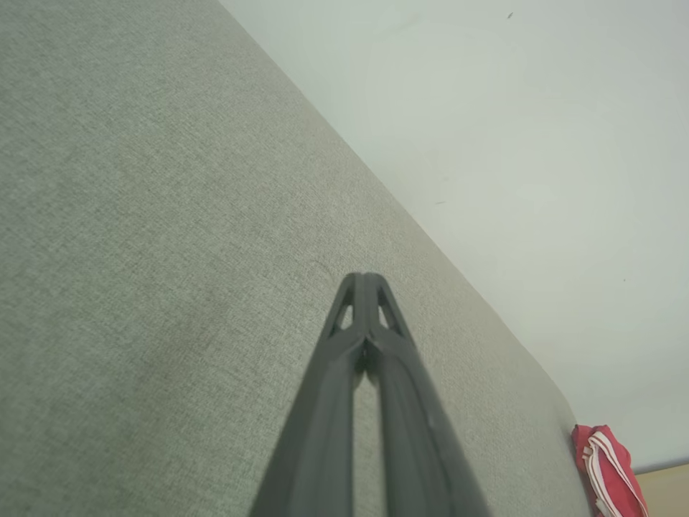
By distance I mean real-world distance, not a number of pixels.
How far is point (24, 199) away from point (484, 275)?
2.428 feet

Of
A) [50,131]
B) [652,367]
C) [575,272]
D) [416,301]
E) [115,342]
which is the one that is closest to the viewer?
[115,342]

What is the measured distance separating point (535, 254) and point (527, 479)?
1.566 feet

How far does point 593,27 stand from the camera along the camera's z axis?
0.482 metres

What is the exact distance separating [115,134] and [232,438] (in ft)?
0.537

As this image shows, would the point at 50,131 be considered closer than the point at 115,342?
No

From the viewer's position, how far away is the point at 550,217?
648mm

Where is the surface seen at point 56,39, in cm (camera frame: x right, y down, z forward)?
(-15.6, -11.9, 18.6)

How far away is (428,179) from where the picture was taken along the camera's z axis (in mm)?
637

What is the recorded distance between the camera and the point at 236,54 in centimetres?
34.5

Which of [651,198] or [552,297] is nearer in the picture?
[651,198]

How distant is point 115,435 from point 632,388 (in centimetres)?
117.6

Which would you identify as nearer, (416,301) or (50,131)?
(50,131)

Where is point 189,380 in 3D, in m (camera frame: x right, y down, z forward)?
(-0.068, 0.054, 0.150)

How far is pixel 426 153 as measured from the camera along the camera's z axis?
0.612m

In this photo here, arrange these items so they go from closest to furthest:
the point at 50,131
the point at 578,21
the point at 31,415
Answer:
the point at 31,415
the point at 50,131
the point at 578,21

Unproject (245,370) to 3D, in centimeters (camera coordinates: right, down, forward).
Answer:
(-4.9, 5.5, 17.0)

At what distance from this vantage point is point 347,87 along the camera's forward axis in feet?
1.872

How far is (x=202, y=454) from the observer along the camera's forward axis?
14.0 cm

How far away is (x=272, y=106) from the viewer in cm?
33.6

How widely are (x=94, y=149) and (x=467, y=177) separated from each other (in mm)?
579

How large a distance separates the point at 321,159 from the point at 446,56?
32.5 cm

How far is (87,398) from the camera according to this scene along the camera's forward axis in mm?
122
